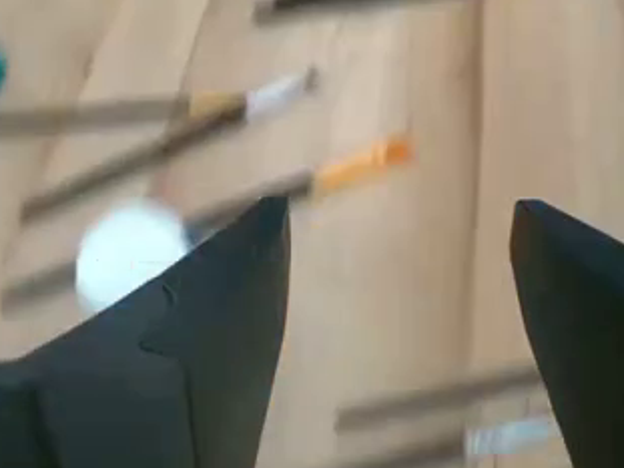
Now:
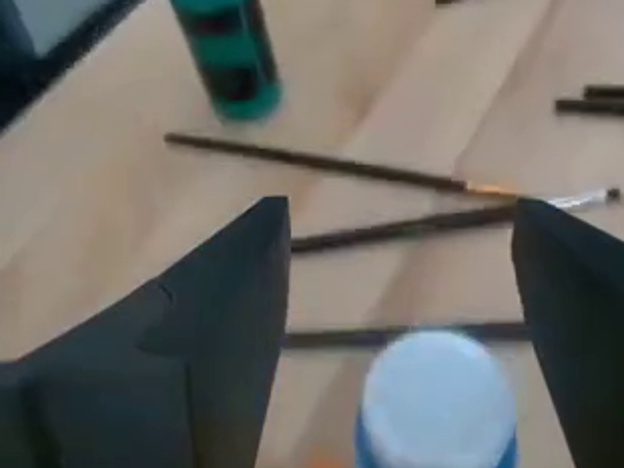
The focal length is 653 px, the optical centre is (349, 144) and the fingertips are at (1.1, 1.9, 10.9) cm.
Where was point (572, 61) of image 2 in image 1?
out of view
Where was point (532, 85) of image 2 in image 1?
[231, 3]
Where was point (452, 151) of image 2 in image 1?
[175, 77]
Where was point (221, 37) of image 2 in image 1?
out of view
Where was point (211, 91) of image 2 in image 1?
out of view
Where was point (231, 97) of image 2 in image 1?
out of view
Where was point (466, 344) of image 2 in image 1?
[153, 225]
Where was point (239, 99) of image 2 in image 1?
out of view
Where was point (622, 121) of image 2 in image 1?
[309, 17]
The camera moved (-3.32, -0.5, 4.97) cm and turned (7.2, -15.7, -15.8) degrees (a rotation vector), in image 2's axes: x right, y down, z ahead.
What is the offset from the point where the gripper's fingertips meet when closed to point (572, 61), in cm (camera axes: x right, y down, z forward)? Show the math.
Match in image 1: out of view, so can't triangulate
Depth by eye ≈ 29.6 cm
Right of the camera = (x − centre x) × depth ÷ focal length = (572 − 349) × 29.6 ÷ 653 = 10.1 cm
Down from the camera = (y − centre y) × depth ÷ focal length = (61 − 144) × 29.6 ÷ 653 = -3.8 cm
From the fingertips = (right, down, depth) − fingertips = (10.1, -3.8, 29.6) − (1.1, 1.9, 10.9) = (9.0, -5.7, 18.7) cm
Between the fingers? no
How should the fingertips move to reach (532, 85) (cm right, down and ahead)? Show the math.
Match in image 1: (231, 3)
Lens distortion: small
Corrected for the turn = (231, 3) rotated by (-7.2, 15.7, 15.8) degrees = (441, 85)
Shift in x = 441 − 532 = -91 px
Pixels from centre = 441 − 349 = 92 px
Depth = (focal length × move right − pixels from centre × move ahead) ÷ shift = (653 × (-3.32) − 92 × 4.97) ÷ (-91) = (-2167.96 − 457.24) ÷ (-91) = -2625.2 ÷ (-91) = 28.8 cm
Right of the camera = (x − centre x) × depth ÷ focal length = (532 − 349) × 28.8 ÷ 653 = 8.1 cm
Down from the camera = (y − centre y) × depth ÷ focal length = (85 − 144) × 28.8 ÷ 653 = -2.6 cm
From the fingertips = (right, down, depth) − fingertips = (8.1, -2.6, 28.8) − (1.1, 1.9, 10.9) = (7.0, -4.5, 17.9) cm
Between the fingers? no
